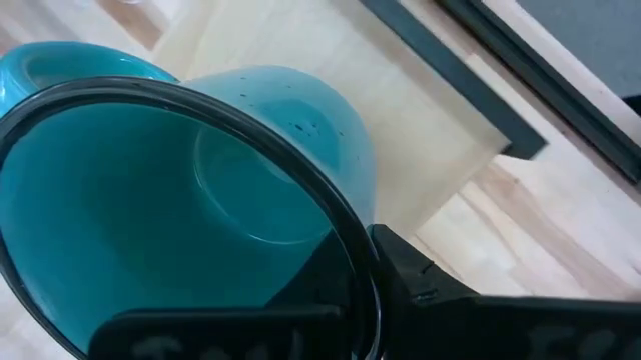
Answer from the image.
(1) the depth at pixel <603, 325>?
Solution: It's 0.035 m away.
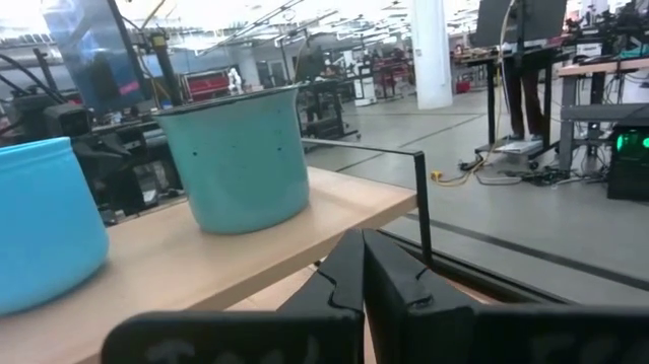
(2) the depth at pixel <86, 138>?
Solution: It's 0.538 m away.
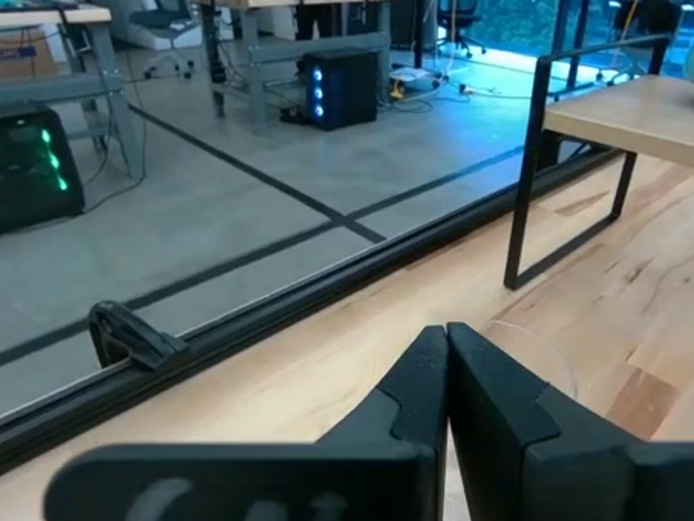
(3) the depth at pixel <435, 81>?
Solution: It's 4.564 m away.
